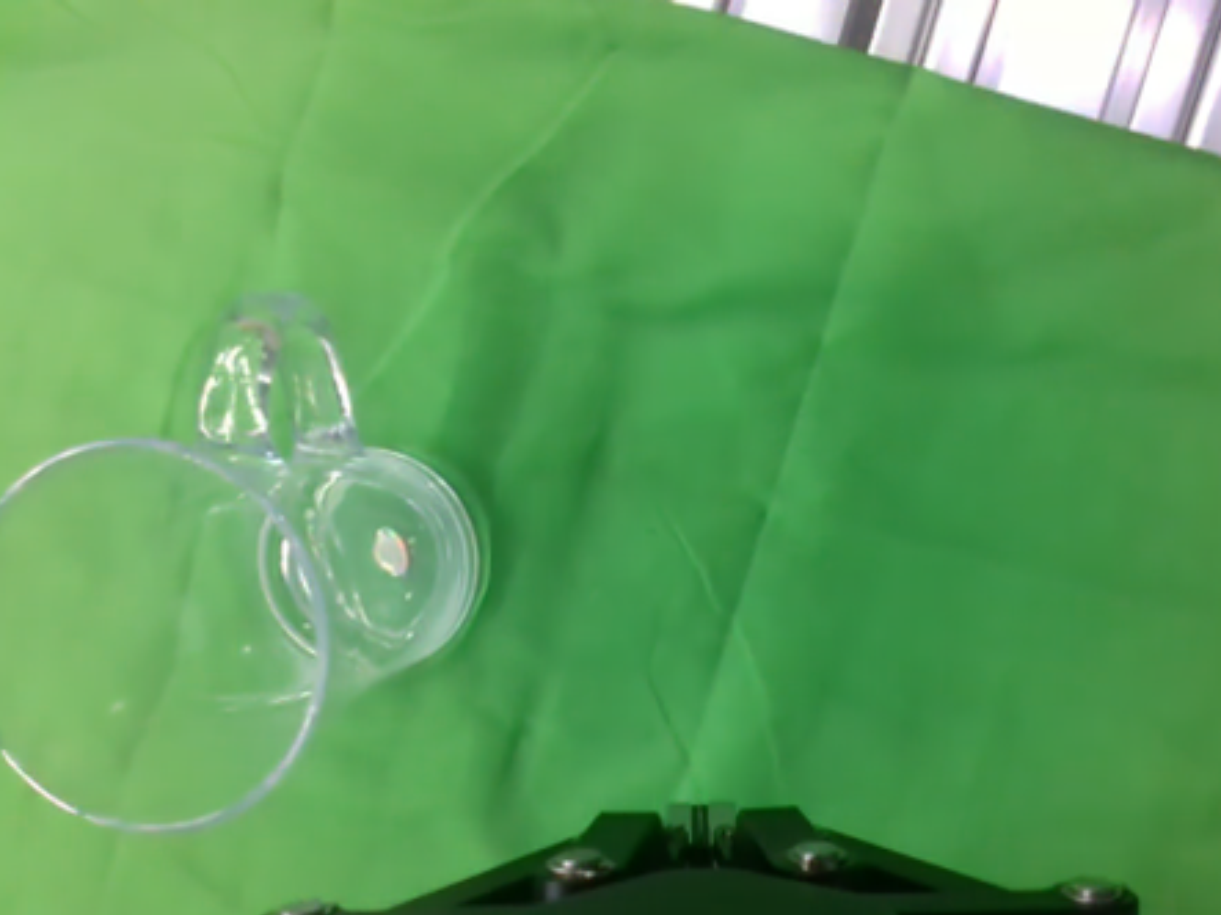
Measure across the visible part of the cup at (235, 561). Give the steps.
Real size ≈ 13.6 cm
Edges: (0, 750), (375, 450)
Size in the image = √((375 − 0)² + (750 − 450)²) = 480 px
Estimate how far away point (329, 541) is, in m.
0.408
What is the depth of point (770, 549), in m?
0.392
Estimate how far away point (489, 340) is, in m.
0.399
